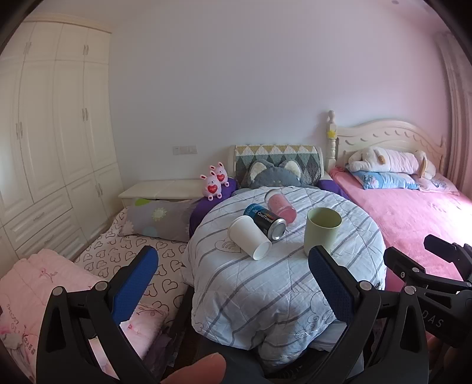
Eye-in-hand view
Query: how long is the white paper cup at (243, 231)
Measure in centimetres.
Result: 10.8 centimetres end to end.
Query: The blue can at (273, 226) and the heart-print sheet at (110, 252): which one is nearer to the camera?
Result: Closer: the blue can
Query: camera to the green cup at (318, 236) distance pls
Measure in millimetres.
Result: That's 330 millimetres.
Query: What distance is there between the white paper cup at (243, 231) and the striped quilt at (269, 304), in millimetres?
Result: Just about 171 millimetres.
